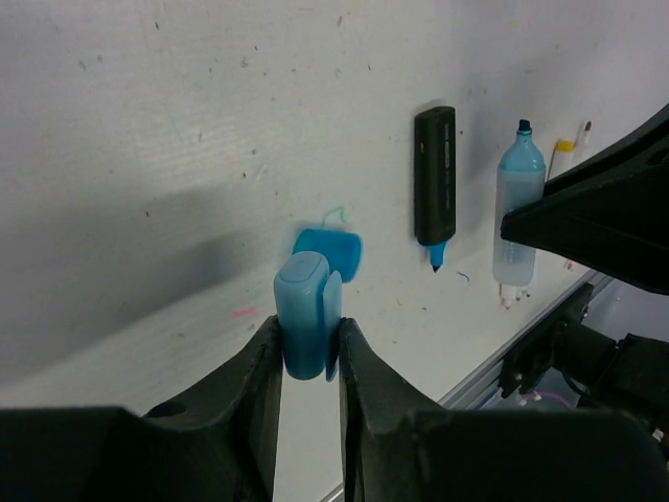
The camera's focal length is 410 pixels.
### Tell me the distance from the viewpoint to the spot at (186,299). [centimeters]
Around 16.1 cm

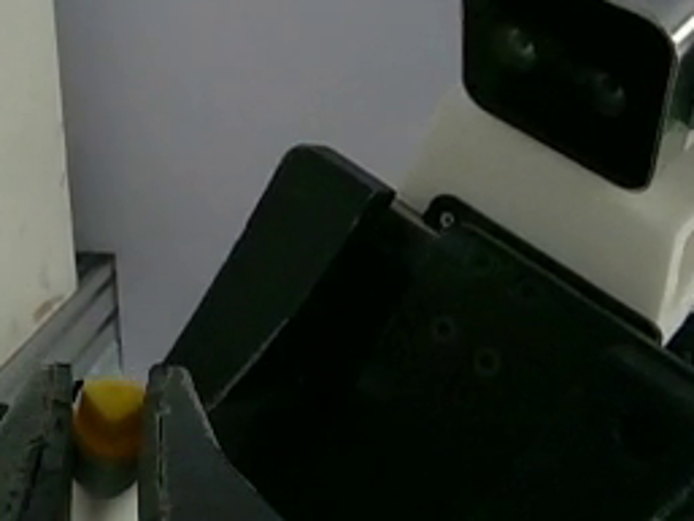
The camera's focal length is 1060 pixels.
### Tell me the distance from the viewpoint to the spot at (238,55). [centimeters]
Around 72.2 cm

